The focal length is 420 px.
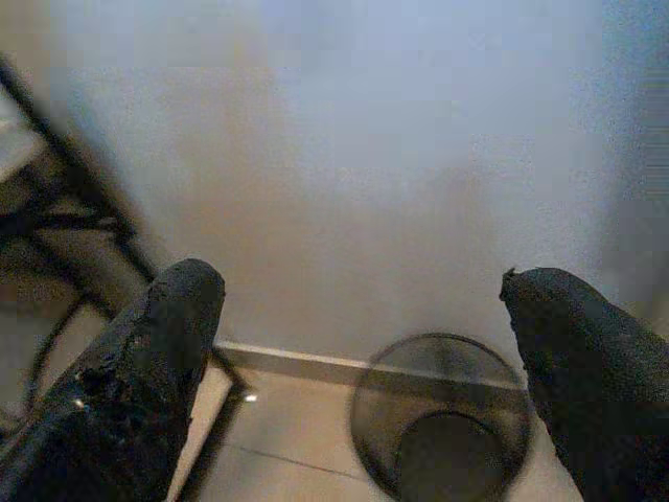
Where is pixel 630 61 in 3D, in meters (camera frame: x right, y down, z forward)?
(0.239, -0.151, 0.338)

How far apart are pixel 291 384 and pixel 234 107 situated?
616 mm

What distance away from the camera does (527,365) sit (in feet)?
0.303

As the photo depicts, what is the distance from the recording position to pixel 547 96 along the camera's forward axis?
378 millimetres

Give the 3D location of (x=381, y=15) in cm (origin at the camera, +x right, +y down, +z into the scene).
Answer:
(4.0, -20.6, 36.9)

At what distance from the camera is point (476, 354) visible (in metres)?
0.697

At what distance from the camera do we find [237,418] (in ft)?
2.945

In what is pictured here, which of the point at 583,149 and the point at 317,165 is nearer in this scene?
the point at 583,149

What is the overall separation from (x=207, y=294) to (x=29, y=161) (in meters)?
0.542

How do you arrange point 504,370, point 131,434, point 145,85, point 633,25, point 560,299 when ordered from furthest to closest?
point 504,370 > point 145,85 > point 633,25 > point 560,299 > point 131,434

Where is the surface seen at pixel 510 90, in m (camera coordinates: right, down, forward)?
(0.161, -0.145, 0.384)

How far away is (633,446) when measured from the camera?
61 mm

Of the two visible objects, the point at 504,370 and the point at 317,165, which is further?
the point at 504,370

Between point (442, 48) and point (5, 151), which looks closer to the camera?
point (442, 48)

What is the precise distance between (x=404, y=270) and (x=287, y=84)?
0.300 m

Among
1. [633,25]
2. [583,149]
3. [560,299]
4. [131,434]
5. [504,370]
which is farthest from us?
[504,370]

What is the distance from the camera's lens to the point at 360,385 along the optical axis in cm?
71.4

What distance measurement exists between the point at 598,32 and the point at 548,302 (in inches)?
13.73

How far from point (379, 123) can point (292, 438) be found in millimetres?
661

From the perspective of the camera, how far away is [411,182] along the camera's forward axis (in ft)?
1.606

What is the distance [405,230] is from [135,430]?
0.503 m

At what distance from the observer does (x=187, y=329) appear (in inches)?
3.09

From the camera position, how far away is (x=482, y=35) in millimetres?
358
